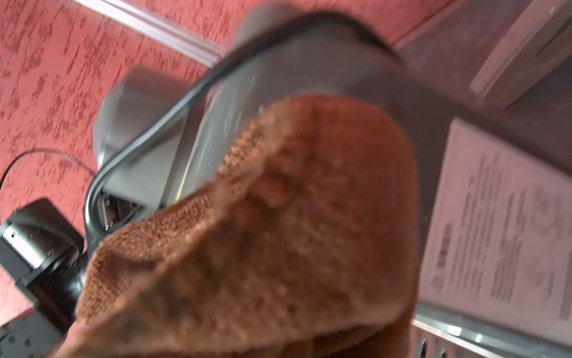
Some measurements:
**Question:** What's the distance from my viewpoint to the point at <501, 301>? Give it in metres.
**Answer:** I'd say 0.165 metres.

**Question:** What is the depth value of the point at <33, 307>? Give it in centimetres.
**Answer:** 23.3 centimetres, roughly.

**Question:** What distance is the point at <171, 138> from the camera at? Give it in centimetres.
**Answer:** 14.2 centimetres from the camera.

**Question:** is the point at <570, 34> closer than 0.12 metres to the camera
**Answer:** No

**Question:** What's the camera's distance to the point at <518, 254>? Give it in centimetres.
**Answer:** I'd estimate 17.2 centimetres.

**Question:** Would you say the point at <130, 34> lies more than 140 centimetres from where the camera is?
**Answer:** No

